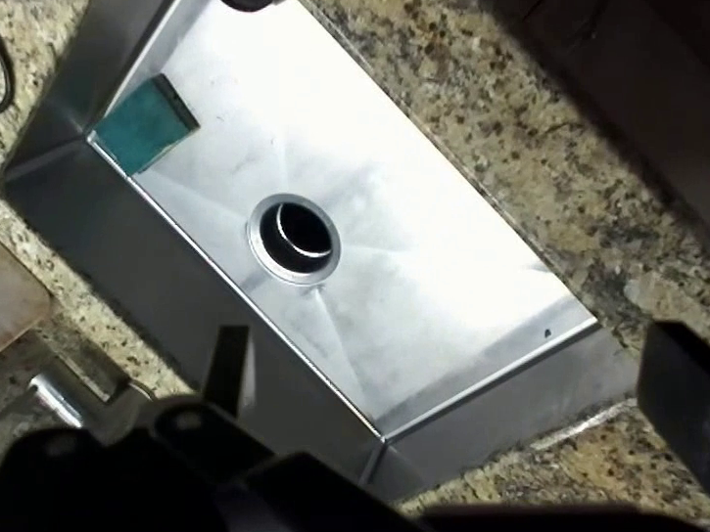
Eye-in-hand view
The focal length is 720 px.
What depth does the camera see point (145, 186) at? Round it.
78 centimeters
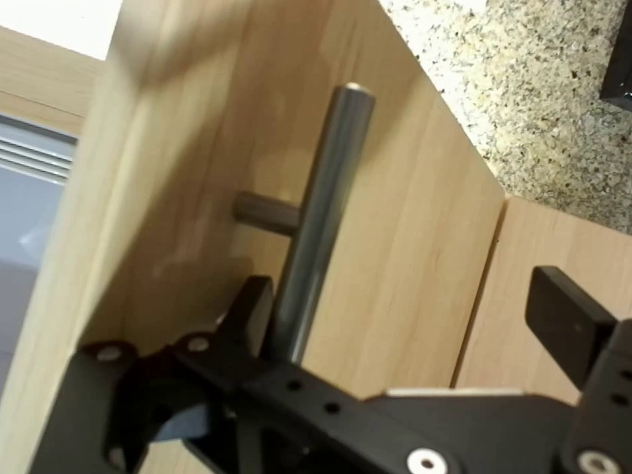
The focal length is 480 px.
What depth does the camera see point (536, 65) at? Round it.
77 centimeters
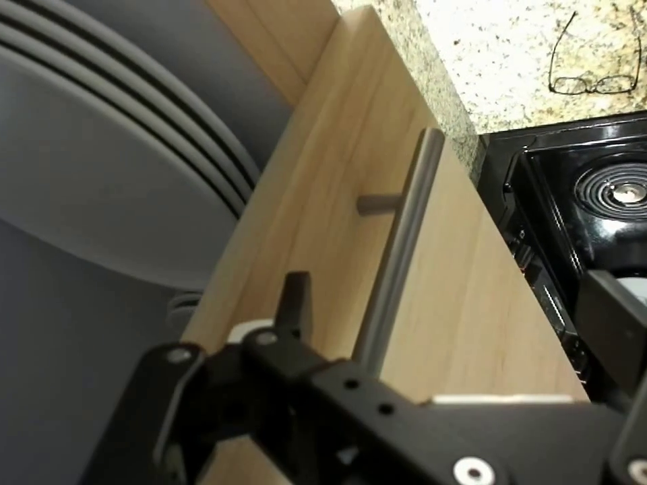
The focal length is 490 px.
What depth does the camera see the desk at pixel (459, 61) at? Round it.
89 centimeters
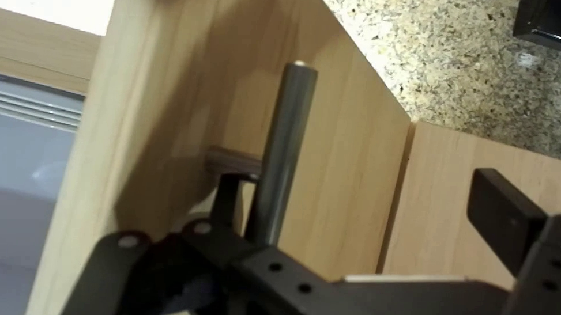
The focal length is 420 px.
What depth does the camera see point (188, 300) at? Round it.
12 centimeters
